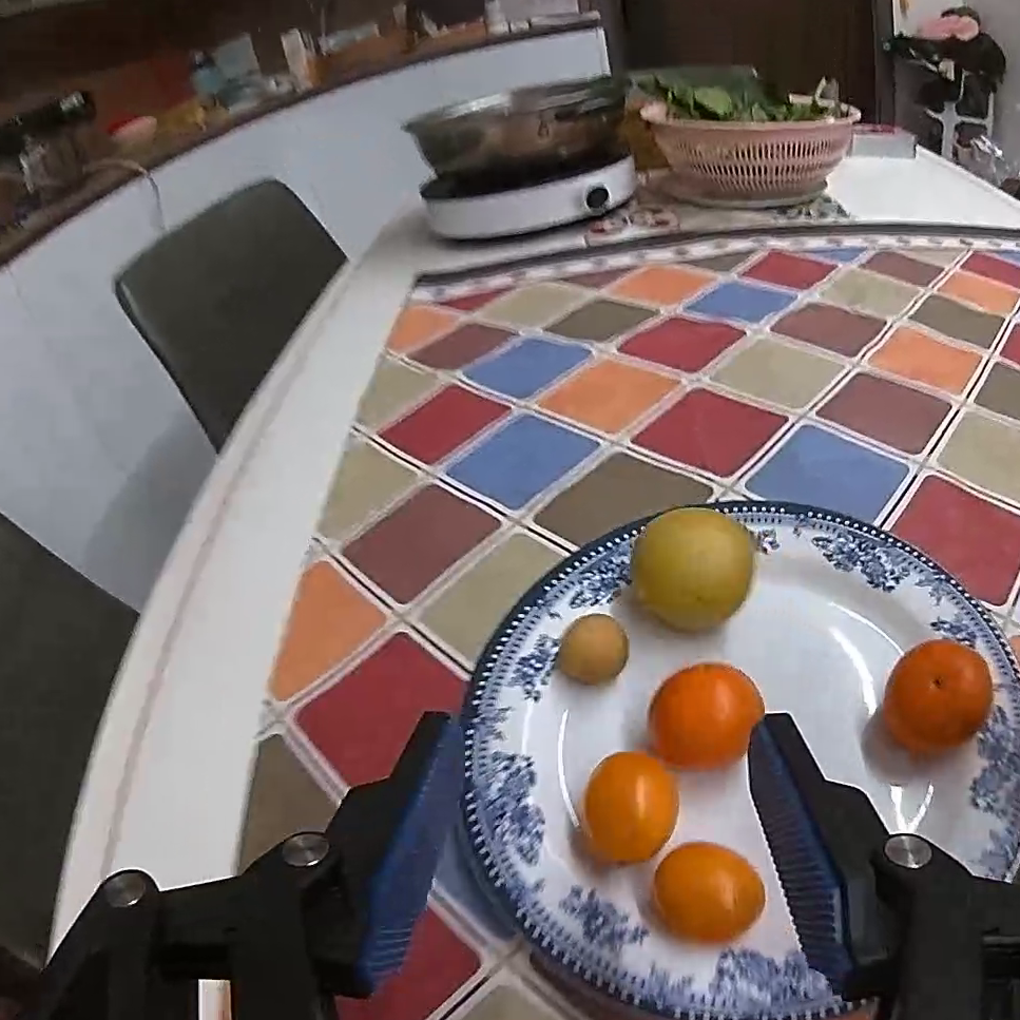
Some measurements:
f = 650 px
Q: Calculate the distance from the blue-and-white plate at (844, 595) to the small tan round fruit at (592, 648).
A: 11.1 centimeters.
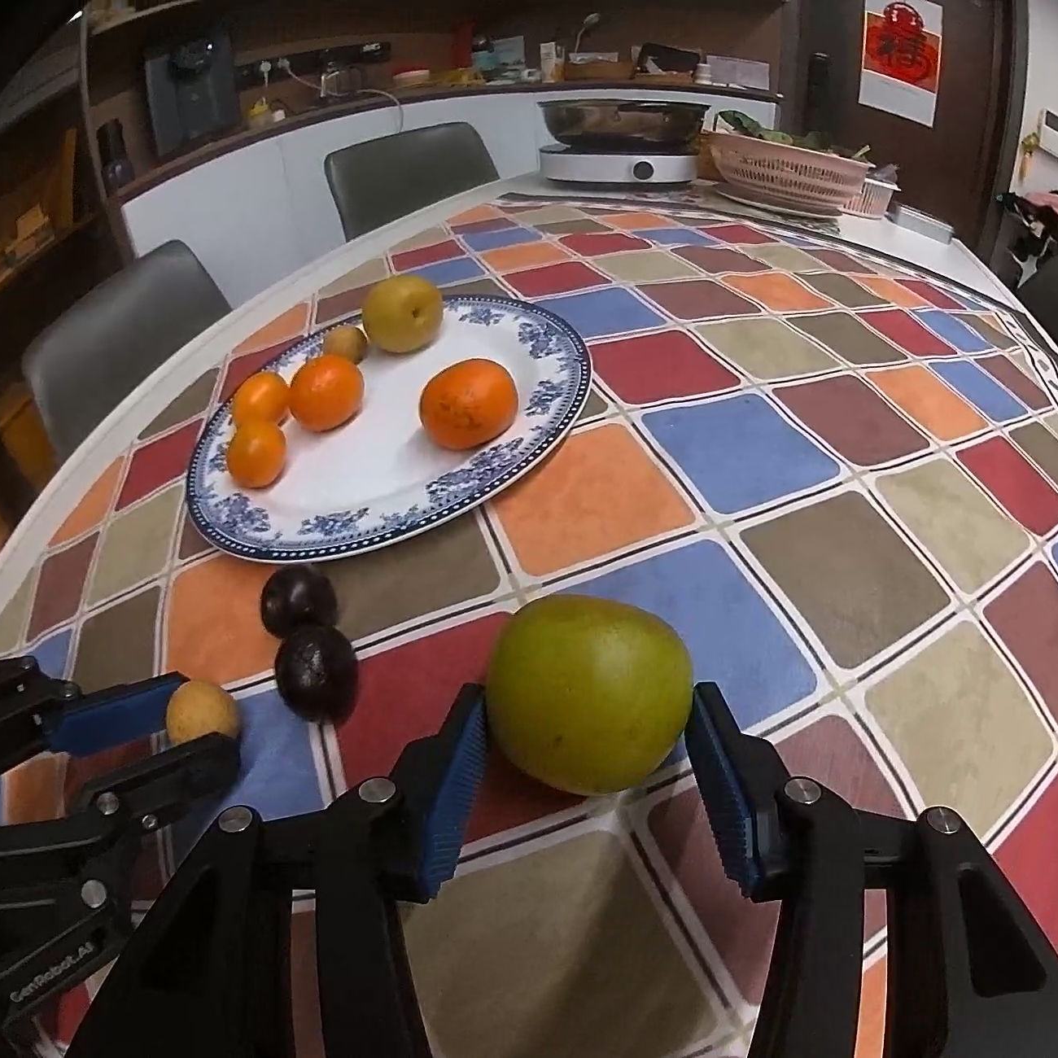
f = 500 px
Q: Calculate the distance from the blue-and-white plate at (361, 487) to the yellow-green fruit at (588, 681).
A: 15.0 centimeters.
